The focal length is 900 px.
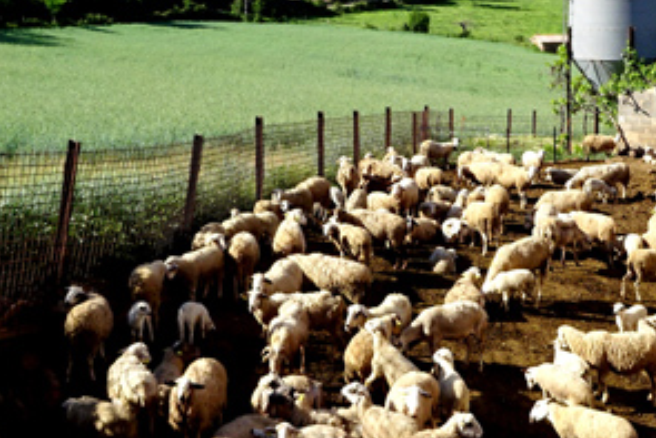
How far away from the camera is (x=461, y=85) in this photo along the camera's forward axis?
164 ft

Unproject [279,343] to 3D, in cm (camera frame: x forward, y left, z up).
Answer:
(1025, 54, -138)

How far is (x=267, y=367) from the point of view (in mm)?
10920

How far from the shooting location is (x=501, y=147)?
98.1 ft

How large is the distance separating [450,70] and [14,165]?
4582 centimetres

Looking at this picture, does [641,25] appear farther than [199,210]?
Yes

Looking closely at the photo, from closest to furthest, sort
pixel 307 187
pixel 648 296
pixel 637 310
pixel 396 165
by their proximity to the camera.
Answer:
pixel 637 310 → pixel 648 296 → pixel 307 187 → pixel 396 165

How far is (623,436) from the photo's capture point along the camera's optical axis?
26.4ft

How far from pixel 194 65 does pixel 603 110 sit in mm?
24916

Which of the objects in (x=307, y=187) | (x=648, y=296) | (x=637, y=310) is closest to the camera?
(x=637, y=310)

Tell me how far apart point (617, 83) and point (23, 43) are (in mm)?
34884

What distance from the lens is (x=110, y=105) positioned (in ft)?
102

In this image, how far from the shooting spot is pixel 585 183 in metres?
19.6

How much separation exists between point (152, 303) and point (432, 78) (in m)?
41.7

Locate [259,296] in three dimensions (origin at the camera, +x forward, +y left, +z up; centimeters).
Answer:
(1158, 87, -98)

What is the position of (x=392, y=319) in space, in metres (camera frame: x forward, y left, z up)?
(10.58, -0.76, -1.15)

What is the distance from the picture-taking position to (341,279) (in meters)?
12.4

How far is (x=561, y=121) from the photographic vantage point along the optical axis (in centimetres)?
3547

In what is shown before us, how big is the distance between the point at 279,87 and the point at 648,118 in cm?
1973

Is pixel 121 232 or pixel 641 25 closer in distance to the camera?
pixel 121 232

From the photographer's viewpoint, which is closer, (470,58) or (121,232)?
(121,232)

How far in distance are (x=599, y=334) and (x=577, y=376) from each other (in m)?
0.92

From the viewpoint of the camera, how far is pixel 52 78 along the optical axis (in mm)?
39573
